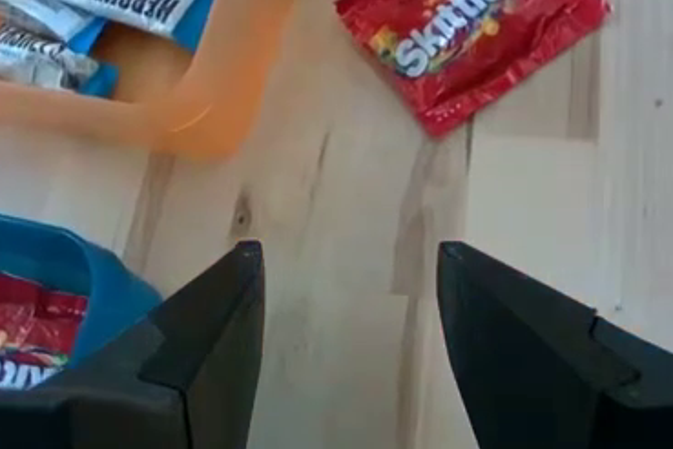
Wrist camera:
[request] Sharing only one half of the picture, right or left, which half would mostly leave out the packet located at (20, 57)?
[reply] Right
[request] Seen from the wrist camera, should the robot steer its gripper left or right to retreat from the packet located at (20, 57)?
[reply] Right
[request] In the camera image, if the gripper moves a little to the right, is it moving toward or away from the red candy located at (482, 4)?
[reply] Toward
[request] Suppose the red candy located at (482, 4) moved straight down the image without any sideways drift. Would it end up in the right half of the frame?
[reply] Yes
